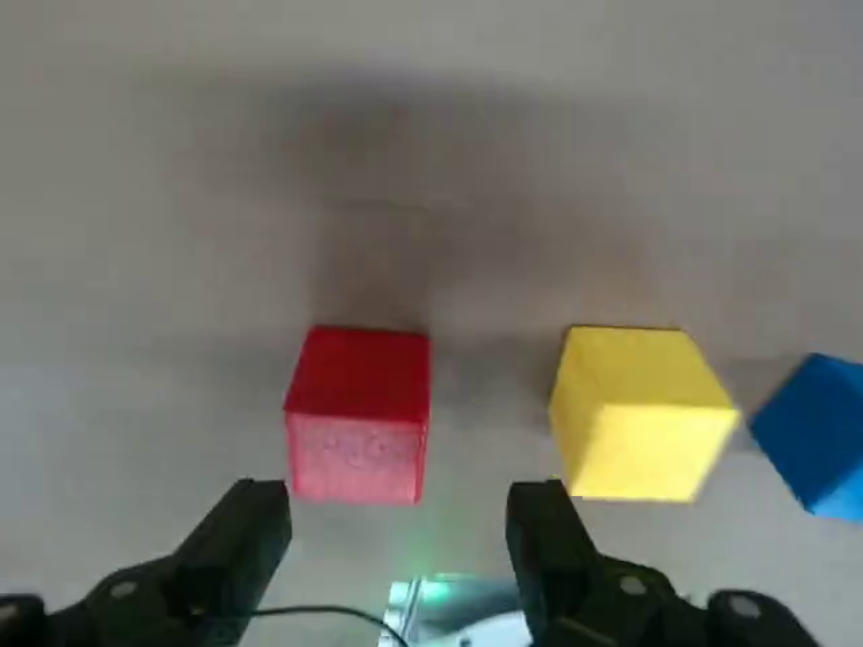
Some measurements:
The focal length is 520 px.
Q: To crop away whatever lies beyond the blue cube @ 807,430, on the side opposite the red cube @ 358,396, which edge of the image would you trim, right or left?
A: Right.
Q: If the image is turned a quarter turn counterclockwise, does the yellow cube @ 642,414 end up higher or lower than the blue cube @ 807,430?
A: Lower.
Q: Which direction word would guide someone correctly about where the red cube @ 358,396 is relative to the yellow cube @ 642,414, left or right?
A: Left.
